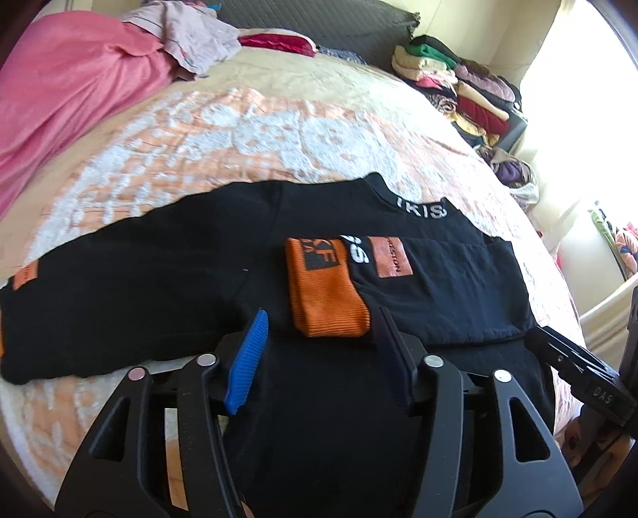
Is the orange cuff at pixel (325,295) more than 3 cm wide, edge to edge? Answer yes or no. yes
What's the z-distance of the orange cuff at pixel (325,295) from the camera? about 187 mm
